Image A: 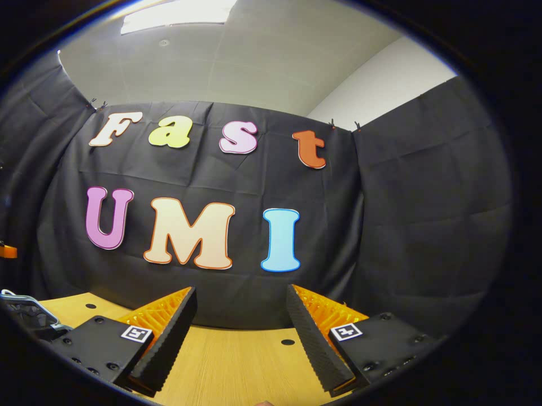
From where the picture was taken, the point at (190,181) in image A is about 72.5 cm away.
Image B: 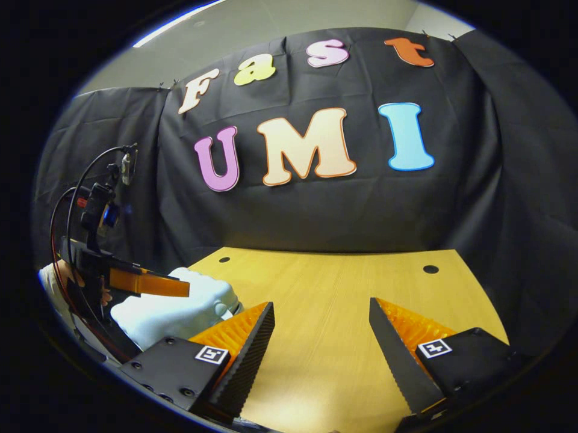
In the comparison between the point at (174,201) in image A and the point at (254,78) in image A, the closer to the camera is the point at (174,201) in image A.
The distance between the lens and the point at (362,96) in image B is 57.7 cm.
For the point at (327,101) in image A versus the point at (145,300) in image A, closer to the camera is the point at (145,300) in image A.
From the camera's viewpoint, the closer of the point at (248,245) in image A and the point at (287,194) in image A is the point at (248,245) in image A.
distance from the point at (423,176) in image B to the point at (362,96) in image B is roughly 42.7 cm
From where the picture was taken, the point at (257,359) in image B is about 8.4 cm away.
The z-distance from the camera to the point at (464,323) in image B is 22.8 cm.
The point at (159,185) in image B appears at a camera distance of 101.0 cm.
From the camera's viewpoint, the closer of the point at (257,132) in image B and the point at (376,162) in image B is the point at (376,162) in image B.
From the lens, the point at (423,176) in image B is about 56.9 cm away.
